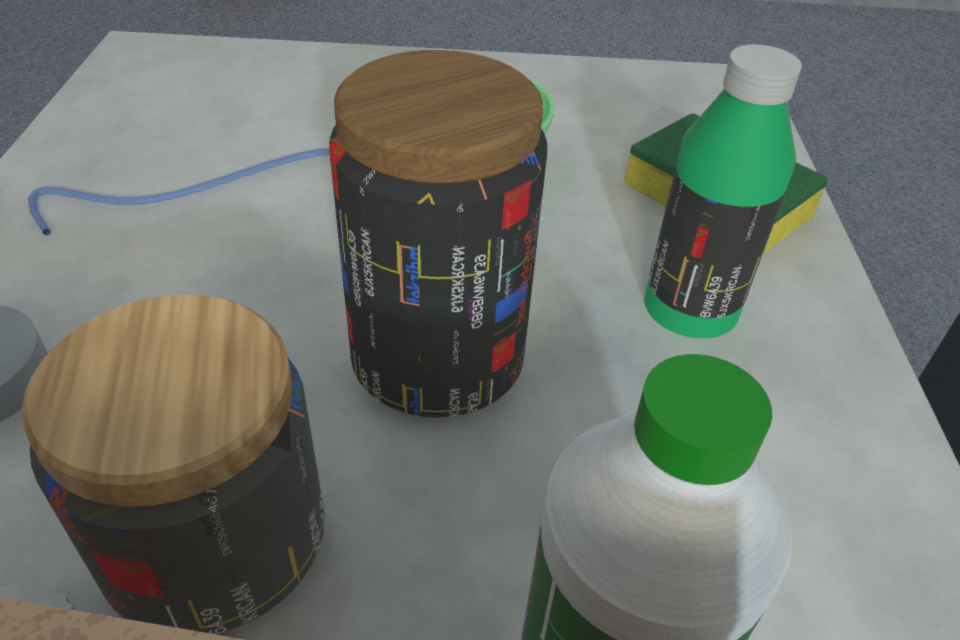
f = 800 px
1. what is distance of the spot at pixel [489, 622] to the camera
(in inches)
Approximately 12.0 inches.
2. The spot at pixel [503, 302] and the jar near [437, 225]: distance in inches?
Approximately 2.2 inches.
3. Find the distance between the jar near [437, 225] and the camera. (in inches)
Approximately 11.5 inches.
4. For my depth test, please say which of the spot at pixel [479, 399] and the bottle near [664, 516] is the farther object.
The spot at pixel [479, 399].
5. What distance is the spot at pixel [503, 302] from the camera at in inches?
Approximately 13.2 inches.
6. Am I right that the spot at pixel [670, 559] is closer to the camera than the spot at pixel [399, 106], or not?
Yes.
